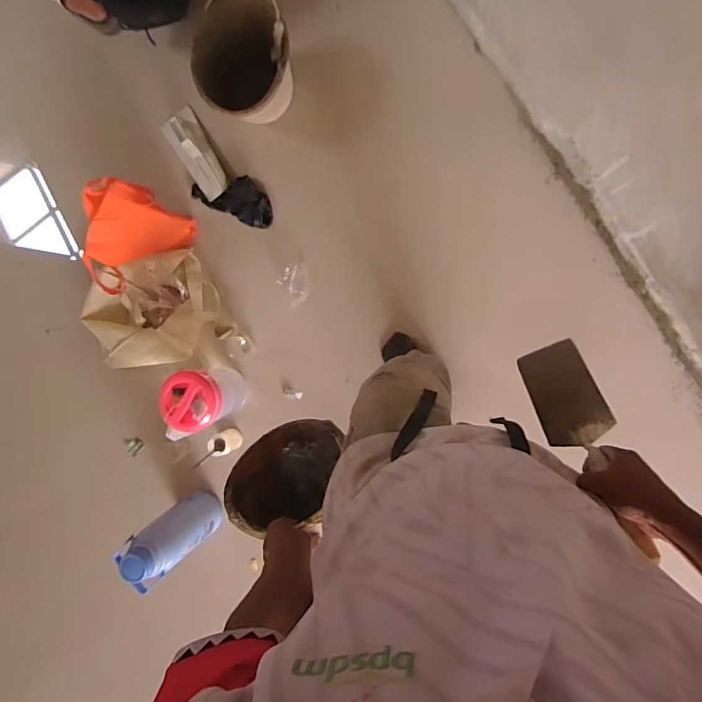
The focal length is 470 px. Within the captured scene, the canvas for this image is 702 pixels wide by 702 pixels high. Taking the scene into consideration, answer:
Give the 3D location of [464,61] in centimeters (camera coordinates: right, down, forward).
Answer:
(31.9, -81.6, 132.4)

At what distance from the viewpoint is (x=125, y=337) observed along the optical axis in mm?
1434

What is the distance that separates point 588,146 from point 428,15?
627 mm

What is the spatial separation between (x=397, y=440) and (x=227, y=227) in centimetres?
104.6

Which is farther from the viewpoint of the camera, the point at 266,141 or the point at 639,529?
the point at 266,141

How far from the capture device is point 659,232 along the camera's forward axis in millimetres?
1036

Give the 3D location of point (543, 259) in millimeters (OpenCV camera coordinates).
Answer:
(543, -258, 1324)

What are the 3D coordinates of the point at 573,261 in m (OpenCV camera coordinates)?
(0.617, -0.247, 1.303)

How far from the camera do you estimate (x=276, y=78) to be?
123.4 cm

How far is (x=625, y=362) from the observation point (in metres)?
1.299

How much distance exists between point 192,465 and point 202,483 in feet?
0.260

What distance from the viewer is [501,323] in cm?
137.5

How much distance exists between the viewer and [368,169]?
1.400m

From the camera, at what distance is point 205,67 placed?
1.255 meters

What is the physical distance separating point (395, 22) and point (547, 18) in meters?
0.550

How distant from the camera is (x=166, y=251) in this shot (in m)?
1.414

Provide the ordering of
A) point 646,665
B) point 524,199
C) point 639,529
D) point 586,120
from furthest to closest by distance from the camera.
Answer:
1. point 524,199
2. point 586,120
3. point 639,529
4. point 646,665

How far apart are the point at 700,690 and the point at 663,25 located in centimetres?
87.2

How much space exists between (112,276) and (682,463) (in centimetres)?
172.0

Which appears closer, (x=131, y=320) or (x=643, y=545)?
(x=643, y=545)

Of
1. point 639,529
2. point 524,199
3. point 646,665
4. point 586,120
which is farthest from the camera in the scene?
point 524,199

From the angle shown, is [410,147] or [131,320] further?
[131,320]

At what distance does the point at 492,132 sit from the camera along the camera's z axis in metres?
1.320
